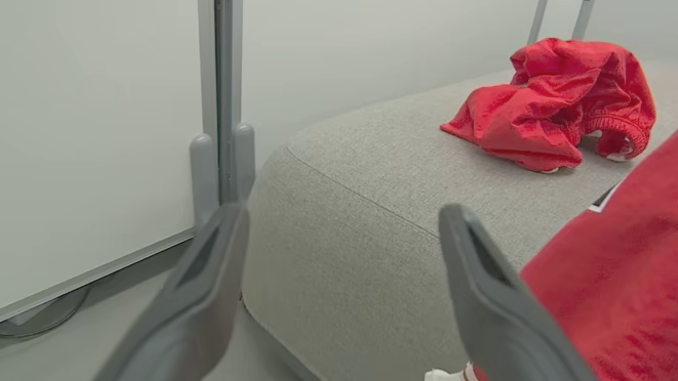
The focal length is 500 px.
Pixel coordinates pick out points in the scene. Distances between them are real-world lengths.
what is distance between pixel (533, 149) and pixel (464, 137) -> around 9.0 centimetres
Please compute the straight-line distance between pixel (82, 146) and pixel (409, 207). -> around 44.7 centimetres
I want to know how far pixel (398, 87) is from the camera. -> around 108.4 centimetres
